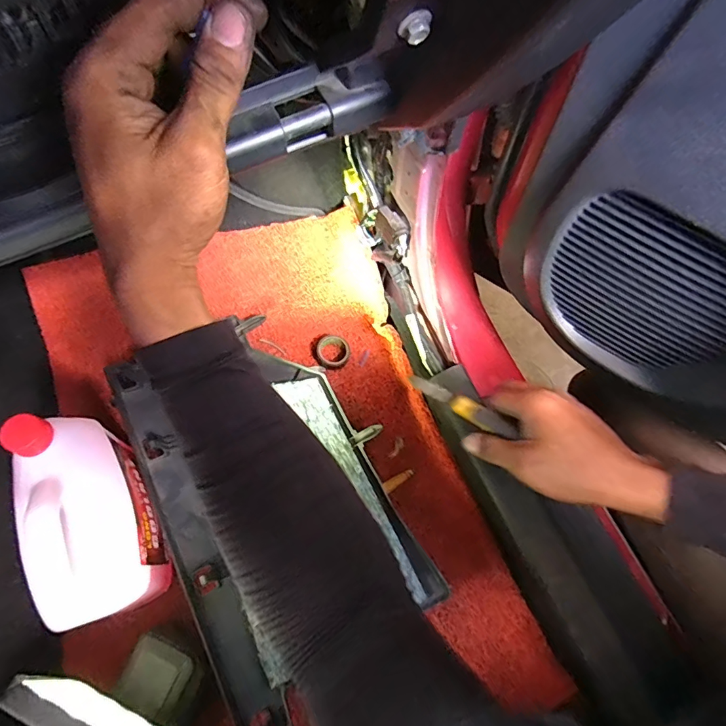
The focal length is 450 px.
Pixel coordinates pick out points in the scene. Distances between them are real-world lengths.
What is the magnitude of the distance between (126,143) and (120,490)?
0.321 metres

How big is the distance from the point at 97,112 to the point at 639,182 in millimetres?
336

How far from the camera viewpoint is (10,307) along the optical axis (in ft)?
1.711

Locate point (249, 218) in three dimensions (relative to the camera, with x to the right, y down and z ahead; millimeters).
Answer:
(-157, -199, 608)

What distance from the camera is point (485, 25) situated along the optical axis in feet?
0.750

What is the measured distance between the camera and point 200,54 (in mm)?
188

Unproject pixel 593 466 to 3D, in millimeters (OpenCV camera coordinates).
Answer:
(166, 74, 344)

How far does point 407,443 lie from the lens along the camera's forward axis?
0.569 meters

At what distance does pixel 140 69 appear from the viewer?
0.187m

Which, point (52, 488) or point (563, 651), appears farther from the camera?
point (563, 651)

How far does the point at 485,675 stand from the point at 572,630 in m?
0.100

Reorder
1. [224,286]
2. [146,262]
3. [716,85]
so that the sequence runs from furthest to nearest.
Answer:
[224,286]
[716,85]
[146,262]

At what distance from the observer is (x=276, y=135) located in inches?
10.77

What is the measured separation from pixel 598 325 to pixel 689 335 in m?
0.069

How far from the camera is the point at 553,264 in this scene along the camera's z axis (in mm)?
420

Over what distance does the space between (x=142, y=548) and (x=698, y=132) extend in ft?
1.705

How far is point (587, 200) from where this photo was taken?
1.197 feet

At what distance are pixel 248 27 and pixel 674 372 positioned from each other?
41.9 cm

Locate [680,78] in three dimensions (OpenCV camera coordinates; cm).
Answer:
(18.8, -17.0, 27.9)

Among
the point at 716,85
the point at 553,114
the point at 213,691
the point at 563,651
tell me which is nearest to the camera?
the point at 716,85

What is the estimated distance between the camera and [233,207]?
1.954 ft

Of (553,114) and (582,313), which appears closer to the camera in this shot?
(553,114)

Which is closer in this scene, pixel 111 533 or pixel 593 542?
pixel 111 533
